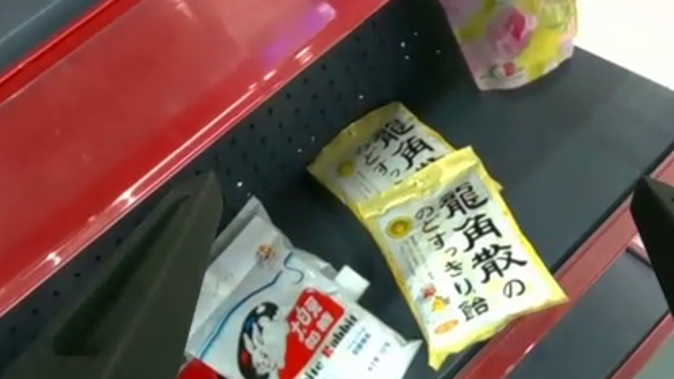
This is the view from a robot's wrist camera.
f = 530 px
**Question:** Where along the depth axis is the candy bags @ (464,248), counting from the camera?
A) 49.3 cm B) 28.4 cm
**Answer:** A

**Question:** How far does the spot at (529,300) lie from the point of view of this shot?
A) 88.2 cm B) 11.6 cm C) 44.8 cm D) 22.8 cm
**Answer:** C

**Question:** In this picture, how far from the camera is the spot at (38,18)?
A) 21.1 cm B) 13.0 cm C) 8.0 cm
**Answer:** B

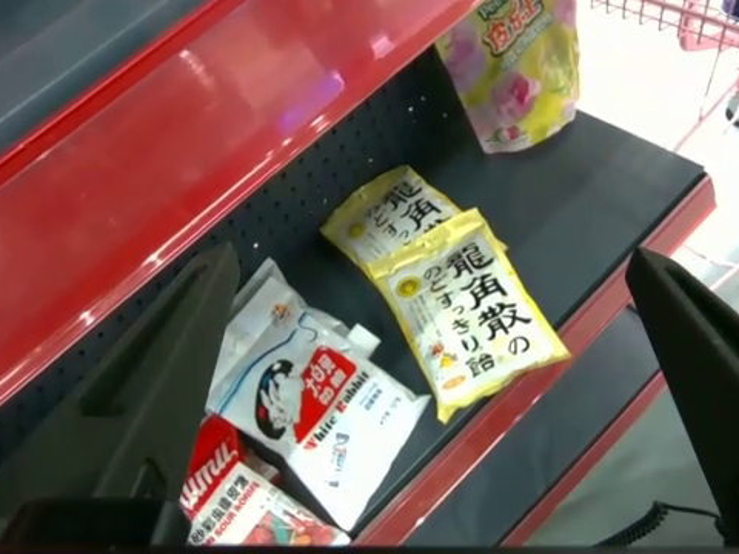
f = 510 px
**Question:** Where along the depth axis is the white candy bag @ (322,408), counting from the camera?
A) 31.4 cm B) 47.5 cm
**Answer:** B

**Question:** How far does the pouch @ (524,70) lie from the point of view of this shot?
A) 36.0 cm B) 24.0 cm C) 81.1 cm D) 54.0 cm
**Answer:** D

**Question:** In this picture, how far from the camera is the spot at (619,470)?
A) 82.1 cm B) 29.0 cm C) 48.8 cm D) 17.3 cm
**Answer:** A

